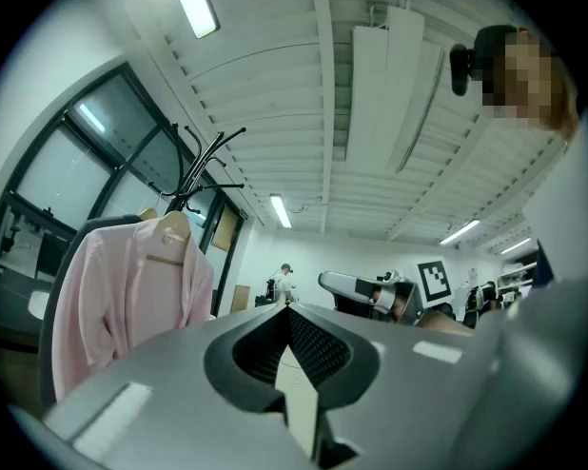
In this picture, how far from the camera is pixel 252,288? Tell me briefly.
I'd say 3.47 m.

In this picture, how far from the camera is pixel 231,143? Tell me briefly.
I'd say 1.86 m.

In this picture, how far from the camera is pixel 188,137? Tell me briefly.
I'd say 1.48 m.

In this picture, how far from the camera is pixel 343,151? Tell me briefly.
I'd say 1.76 m.

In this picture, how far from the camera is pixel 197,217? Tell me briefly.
I'd say 2.16 m.

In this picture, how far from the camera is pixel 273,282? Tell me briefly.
I'd say 2.95 m.

